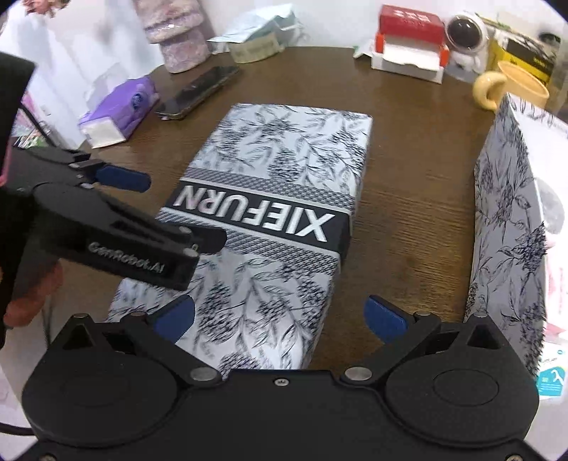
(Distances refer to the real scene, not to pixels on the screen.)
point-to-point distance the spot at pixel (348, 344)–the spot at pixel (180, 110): 37.2 centimeters
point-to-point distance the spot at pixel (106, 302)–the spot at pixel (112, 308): 6.4 centimeters
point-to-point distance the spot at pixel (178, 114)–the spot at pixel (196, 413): 38.8 centimeters
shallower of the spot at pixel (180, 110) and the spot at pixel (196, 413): The spot at pixel (196, 413)
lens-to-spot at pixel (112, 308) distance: 17.5 centimeters
